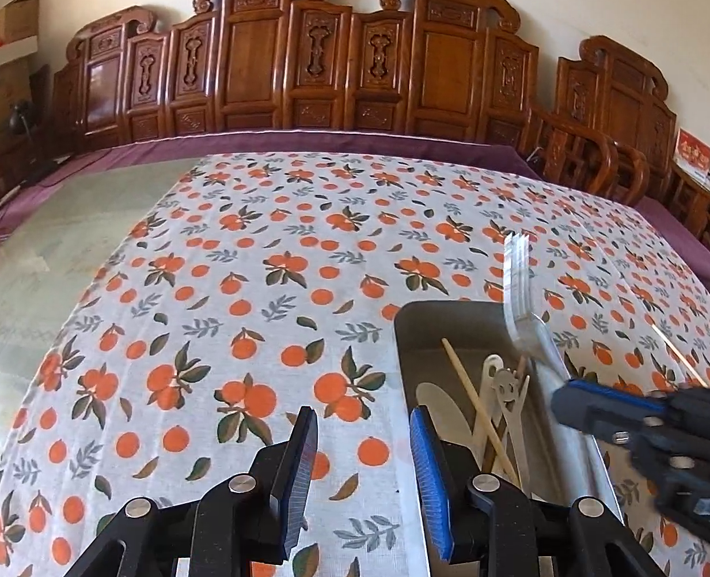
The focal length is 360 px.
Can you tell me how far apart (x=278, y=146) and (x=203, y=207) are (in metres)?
0.626

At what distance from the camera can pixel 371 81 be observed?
112.0 cm

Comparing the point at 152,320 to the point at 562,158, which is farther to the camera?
the point at 562,158

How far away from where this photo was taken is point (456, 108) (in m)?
1.148

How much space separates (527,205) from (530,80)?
92.5 centimetres

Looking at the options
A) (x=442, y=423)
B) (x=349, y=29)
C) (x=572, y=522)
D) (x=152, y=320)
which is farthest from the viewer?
(x=349, y=29)

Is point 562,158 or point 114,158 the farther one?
point 114,158

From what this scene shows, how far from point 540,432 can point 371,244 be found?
0.269 metres

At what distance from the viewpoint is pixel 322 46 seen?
106.5cm

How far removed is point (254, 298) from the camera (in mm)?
327

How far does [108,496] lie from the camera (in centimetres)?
16.9

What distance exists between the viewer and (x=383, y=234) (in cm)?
42.5

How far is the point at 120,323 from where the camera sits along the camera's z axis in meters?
0.292

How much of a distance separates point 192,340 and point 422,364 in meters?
0.196

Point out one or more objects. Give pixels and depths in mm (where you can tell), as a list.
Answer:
- fork [524, 294]
- orange-print tablecloth [193, 340]: 283 mm
- tray [412, 317]: 255 mm

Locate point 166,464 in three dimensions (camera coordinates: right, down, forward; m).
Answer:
(-0.131, 0.117, 0.196)

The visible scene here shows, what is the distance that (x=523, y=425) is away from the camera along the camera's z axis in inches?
9.24

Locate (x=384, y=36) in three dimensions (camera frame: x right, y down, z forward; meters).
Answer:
(0.098, -0.918, 1.043)
